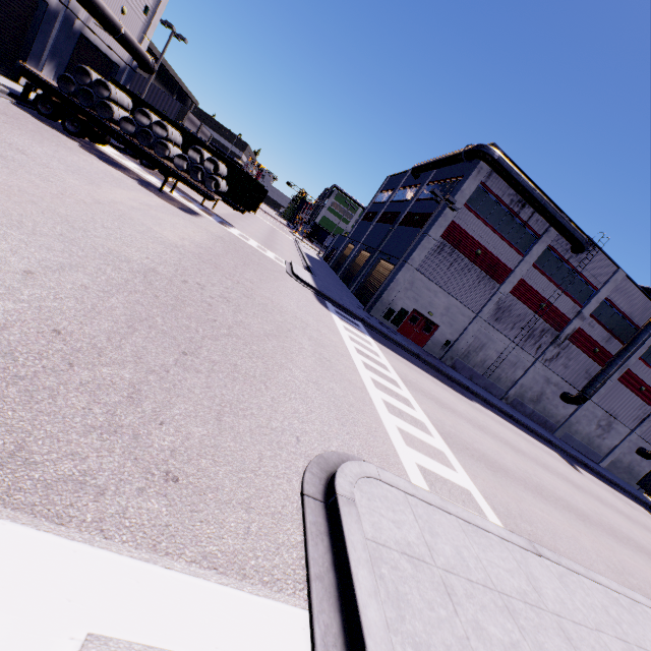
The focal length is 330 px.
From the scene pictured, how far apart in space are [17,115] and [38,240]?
1227 cm

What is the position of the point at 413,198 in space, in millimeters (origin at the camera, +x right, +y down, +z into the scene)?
(8494, -12225, 31422)

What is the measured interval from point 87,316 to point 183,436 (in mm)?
2540

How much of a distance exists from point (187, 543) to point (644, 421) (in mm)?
47124

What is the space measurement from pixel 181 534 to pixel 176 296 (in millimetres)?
5564

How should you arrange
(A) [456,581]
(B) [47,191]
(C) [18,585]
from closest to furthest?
(C) [18,585], (A) [456,581], (B) [47,191]

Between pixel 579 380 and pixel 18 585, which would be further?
pixel 579 380

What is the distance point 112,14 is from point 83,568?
28.3 metres

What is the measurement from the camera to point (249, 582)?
10.0 feet

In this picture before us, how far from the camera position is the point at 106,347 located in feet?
15.1

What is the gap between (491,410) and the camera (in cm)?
2303

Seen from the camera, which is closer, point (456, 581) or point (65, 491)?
point (65, 491)

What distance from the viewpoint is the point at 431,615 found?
12.0 feet

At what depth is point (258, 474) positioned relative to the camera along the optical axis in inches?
169

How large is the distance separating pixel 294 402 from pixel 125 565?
13.5 ft

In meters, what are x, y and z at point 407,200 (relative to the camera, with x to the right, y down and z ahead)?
(8.40, -12.78, 33.38)

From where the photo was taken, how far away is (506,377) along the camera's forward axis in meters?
30.2

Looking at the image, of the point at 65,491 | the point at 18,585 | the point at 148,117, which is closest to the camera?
the point at 18,585

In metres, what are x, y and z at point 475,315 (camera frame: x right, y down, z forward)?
(12.68, -0.82, 27.52)

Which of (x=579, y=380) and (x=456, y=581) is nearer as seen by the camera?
(x=456, y=581)

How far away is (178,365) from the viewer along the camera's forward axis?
5.27 m

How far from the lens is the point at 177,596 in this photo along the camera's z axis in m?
2.62

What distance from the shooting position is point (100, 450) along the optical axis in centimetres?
327
